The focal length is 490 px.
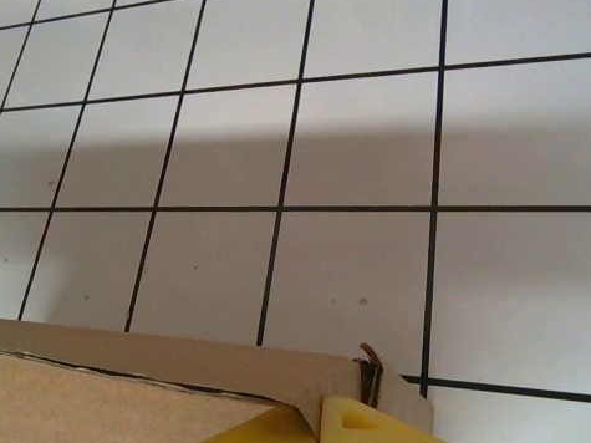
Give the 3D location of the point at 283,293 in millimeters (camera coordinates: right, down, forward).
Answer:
(-8, 45, 305)

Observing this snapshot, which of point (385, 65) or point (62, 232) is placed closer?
point (385, 65)

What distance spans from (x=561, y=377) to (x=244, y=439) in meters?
0.221

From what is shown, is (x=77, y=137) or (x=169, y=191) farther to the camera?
(x=77, y=137)

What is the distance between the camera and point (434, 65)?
32.8 cm

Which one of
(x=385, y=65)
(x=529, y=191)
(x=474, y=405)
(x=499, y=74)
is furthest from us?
(x=385, y=65)

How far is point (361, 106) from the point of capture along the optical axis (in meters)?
0.335

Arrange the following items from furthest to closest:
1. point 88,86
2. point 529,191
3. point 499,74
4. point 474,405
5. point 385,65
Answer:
point 88,86 > point 385,65 > point 499,74 > point 529,191 > point 474,405

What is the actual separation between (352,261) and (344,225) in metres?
0.025

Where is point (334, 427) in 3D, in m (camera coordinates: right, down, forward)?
(0.006, 0.032, 0.075)

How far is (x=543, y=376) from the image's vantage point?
0.787ft

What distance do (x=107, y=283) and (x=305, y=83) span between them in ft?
0.661

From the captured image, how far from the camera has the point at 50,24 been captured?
0.491 m

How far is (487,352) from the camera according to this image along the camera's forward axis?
0.829 ft

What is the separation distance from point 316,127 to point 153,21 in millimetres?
202

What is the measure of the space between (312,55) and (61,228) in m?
0.235

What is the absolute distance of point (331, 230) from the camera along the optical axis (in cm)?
30.9

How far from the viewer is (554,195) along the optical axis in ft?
0.888

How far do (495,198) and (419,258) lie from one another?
56mm

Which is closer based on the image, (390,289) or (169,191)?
(390,289)

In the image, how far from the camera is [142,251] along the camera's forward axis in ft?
1.159

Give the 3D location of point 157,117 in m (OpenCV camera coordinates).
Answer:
(-0.109, -0.082, 0.397)

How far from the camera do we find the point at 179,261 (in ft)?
1.113
